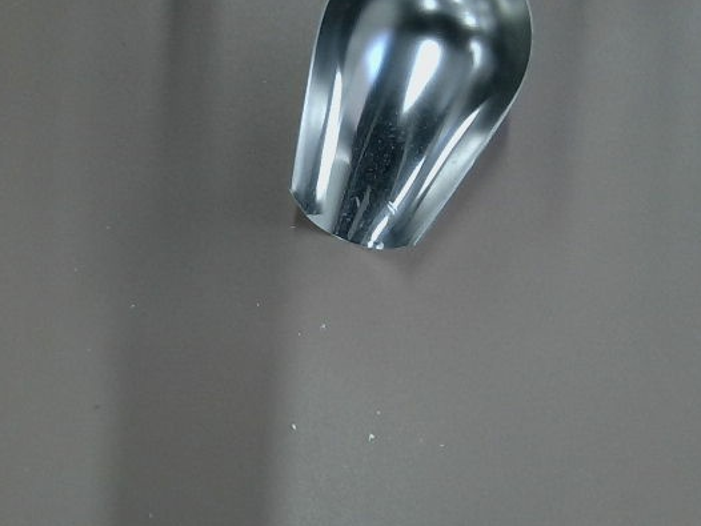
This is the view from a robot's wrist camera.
How far into the scene is the point at (x=328, y=264), counting from the camera?
A) 45.3 cm
B) 32.2 cm
B
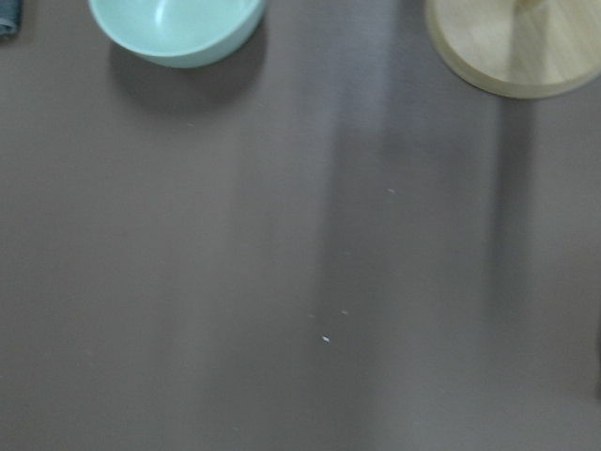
How far into the scene is the point at (x=233, y=35), counting from the camera?
A) 141.2 cm
B) 85.9 cm
C) 52.2 cm
D) 31.8 cm
D
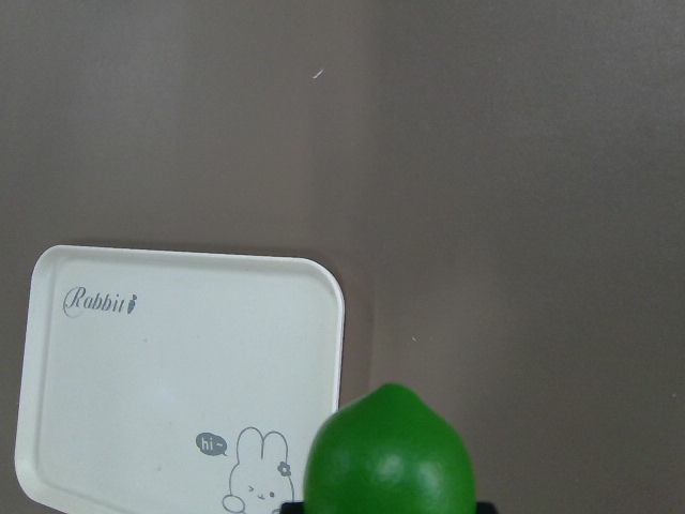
How far into the scene is the point at (x=595, y=237), counting from the camera?
A) 131.0 cm
B) 46.6 cm
C) 78.1 cm
D) 27.8 cm
D
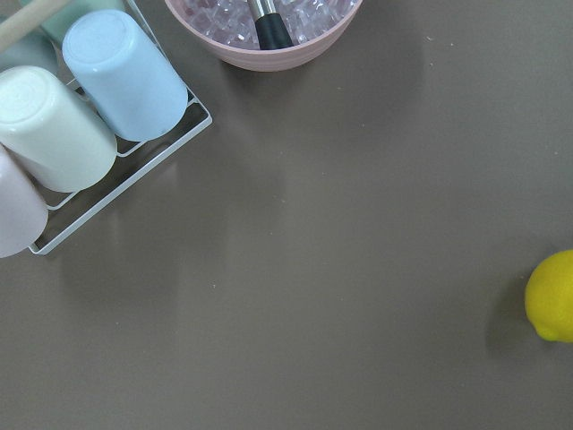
How far into the scene is the point at (x=339, y=81), counting from the camera?
A) 27.4 cm
B) 45.0 cm
B
